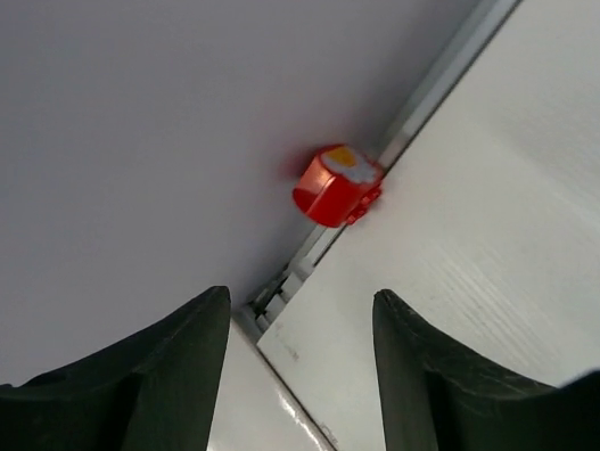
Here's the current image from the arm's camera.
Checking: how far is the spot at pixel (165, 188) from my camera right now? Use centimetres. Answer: 22.4 centimeters
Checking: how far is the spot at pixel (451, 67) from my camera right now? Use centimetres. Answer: 26.2 centimeters
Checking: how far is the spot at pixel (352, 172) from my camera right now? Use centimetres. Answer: 27.3 centimeters
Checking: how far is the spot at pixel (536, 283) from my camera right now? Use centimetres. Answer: 24.0 centimeters
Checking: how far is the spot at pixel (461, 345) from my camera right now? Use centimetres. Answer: 9.3 centimeters
